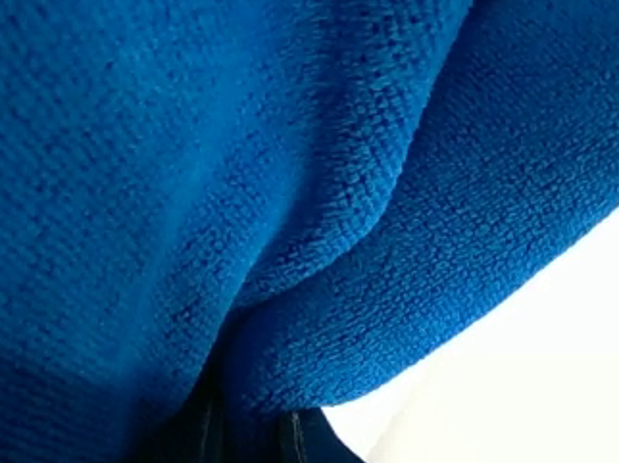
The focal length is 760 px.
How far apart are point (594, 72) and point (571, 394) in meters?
0.54

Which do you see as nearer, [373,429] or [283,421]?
[283,421]

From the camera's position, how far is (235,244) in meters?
0.11

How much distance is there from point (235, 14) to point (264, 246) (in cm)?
4.2

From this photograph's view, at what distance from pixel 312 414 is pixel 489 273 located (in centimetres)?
4.0

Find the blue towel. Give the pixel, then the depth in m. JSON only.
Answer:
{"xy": [12, 120], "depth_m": 0.060}

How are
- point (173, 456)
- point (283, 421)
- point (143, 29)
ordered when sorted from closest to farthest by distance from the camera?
point (143, 29), point (173, 456), point (283, 421)

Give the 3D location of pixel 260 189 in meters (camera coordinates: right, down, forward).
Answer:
(-0.007, -0.006, 0.107)

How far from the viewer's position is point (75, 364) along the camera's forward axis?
0.08 m

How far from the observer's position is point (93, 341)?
86 mm

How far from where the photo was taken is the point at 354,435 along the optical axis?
18.24 inches

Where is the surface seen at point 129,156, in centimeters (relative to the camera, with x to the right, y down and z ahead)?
(-1.8, -0.7, 7.6)

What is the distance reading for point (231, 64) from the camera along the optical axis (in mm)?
87

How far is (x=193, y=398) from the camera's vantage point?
0.411 feet

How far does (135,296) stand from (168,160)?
0.02m

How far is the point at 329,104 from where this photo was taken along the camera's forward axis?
10.4cm

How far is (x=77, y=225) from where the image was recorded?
0.07m

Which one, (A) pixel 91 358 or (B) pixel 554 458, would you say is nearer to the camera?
(A) pixel 91 358
